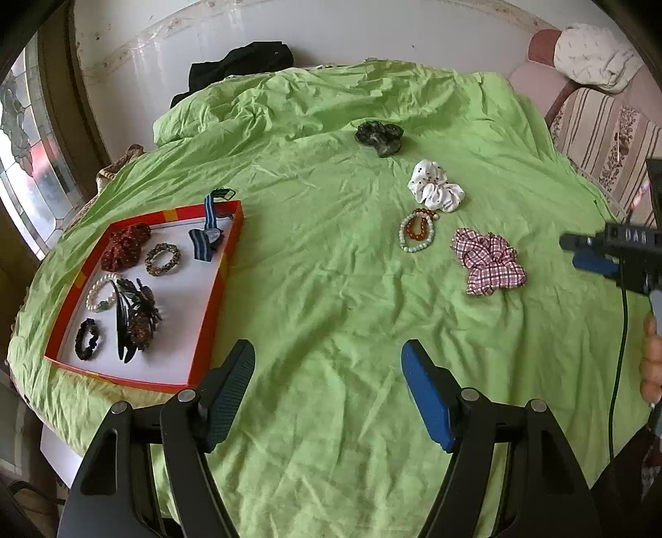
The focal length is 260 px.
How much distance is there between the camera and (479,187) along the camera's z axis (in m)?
0.37

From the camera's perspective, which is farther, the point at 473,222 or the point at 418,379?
the point at 473,222

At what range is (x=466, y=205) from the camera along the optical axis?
342mm

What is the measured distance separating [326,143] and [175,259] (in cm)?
37.3

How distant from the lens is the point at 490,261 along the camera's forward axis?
0.23 meters

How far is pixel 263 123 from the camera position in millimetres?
522

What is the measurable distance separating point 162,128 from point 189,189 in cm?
37.6

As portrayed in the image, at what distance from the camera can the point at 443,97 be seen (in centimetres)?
45.9

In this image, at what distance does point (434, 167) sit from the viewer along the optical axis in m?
0.34

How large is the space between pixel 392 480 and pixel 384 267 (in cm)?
20.7

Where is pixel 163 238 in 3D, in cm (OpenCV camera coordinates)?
(-24.8, -5.7, 32.0)

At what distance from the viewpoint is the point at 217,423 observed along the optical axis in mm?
68

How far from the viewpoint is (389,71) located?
18.13 inches

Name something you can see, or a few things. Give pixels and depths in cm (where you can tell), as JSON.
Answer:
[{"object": "bead bracelets", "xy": [417, 230]}, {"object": "red-rimmed tray", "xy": [207, 315], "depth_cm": 20.9}]

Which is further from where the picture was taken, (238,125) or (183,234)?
(238,125)

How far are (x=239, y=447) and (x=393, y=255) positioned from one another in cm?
24.4

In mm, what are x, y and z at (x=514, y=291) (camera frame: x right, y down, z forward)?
(207, 16, 228)

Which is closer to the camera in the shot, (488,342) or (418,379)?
(418,379)
